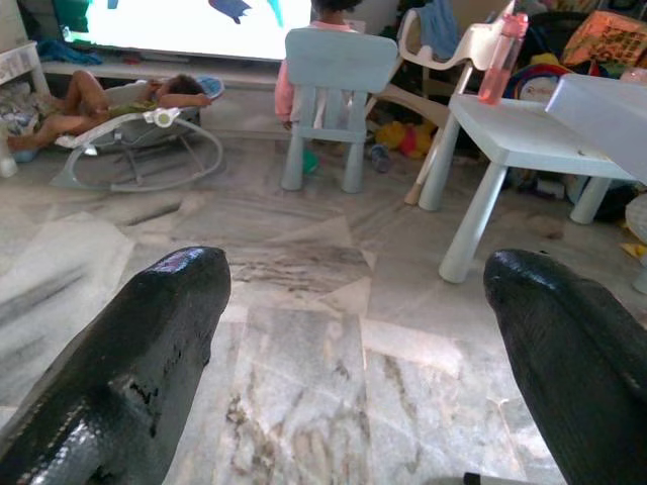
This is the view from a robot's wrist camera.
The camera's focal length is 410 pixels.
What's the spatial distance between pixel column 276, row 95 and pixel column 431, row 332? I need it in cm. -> 98.8 centimetres
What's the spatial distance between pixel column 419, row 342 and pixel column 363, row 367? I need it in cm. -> 18.0 centimetres
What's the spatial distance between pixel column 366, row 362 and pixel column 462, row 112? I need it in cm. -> 86.3 centimetres
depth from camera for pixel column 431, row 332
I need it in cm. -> 111.6 centimetres
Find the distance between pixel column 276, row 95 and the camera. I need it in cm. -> 150.4 centimetres
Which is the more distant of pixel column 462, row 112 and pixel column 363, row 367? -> pixel column 462, row 112
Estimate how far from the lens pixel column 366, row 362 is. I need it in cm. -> 101.9 centimetres
